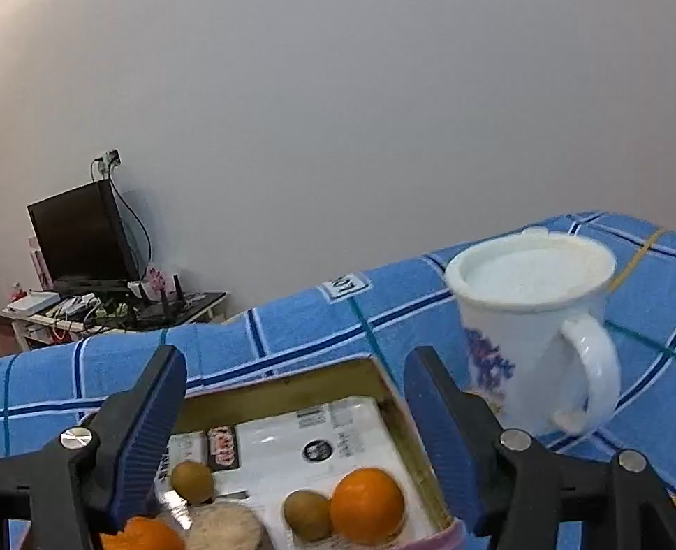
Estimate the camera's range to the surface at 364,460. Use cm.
24.4 cm
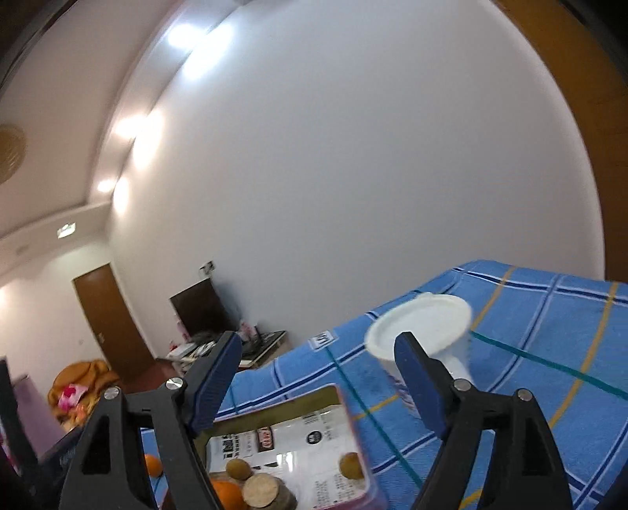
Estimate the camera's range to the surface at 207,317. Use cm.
178.7 cm
